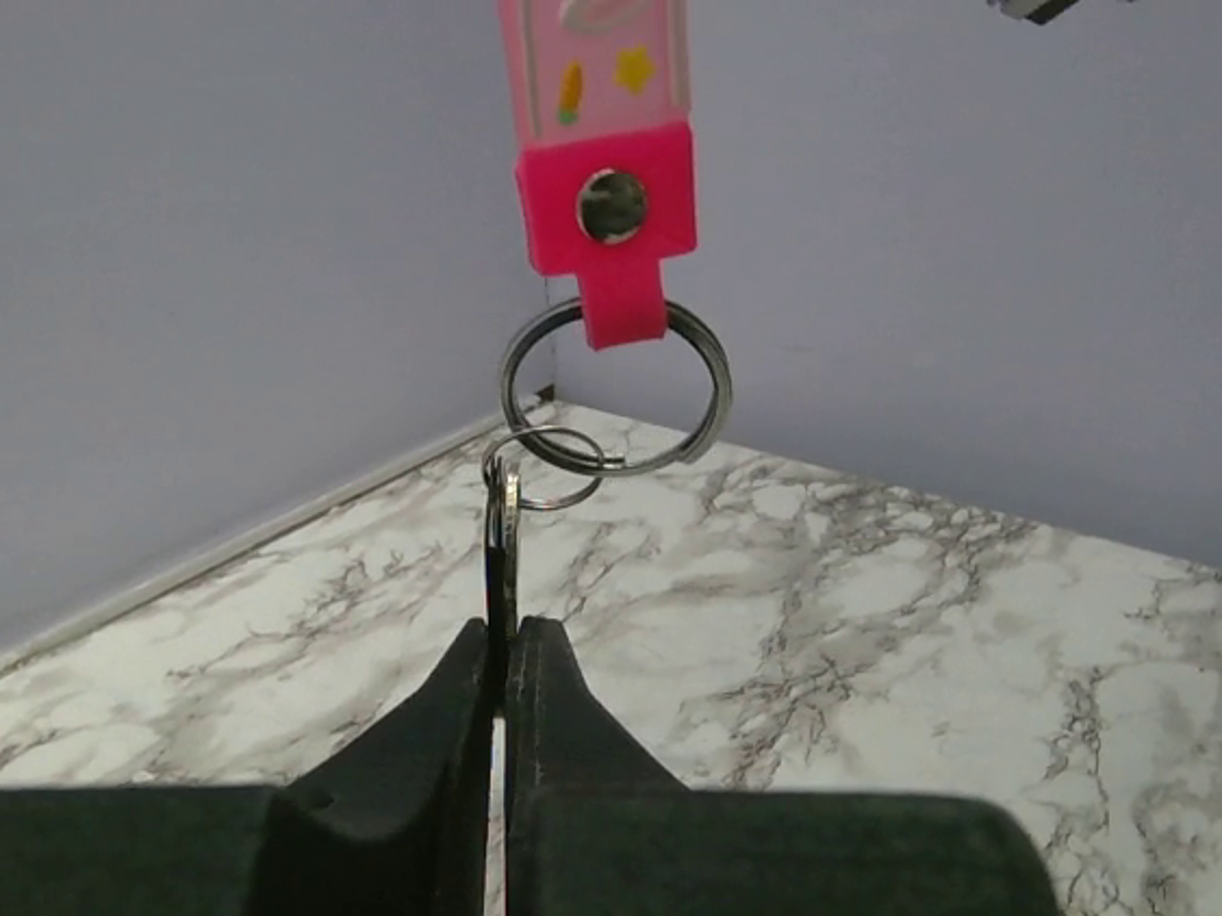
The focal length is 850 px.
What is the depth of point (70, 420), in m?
0.53
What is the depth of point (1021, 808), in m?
0.38
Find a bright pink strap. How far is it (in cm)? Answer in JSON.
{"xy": [597, 66], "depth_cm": 8.3}
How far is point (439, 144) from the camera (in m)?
0.69
